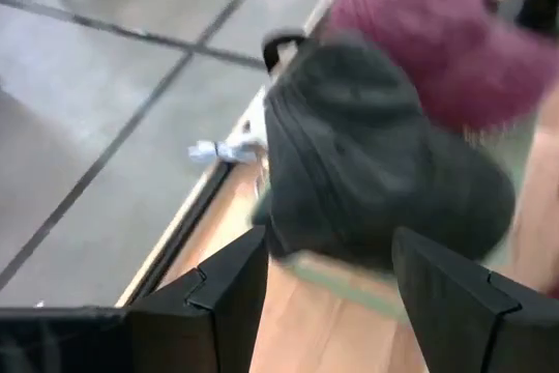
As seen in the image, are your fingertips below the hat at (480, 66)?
yes
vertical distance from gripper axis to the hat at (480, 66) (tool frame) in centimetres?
5.7 centimeters up
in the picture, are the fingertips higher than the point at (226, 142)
no
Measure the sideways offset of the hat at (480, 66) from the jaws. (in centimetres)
15.1 centimeters right
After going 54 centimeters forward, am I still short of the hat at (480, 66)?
no
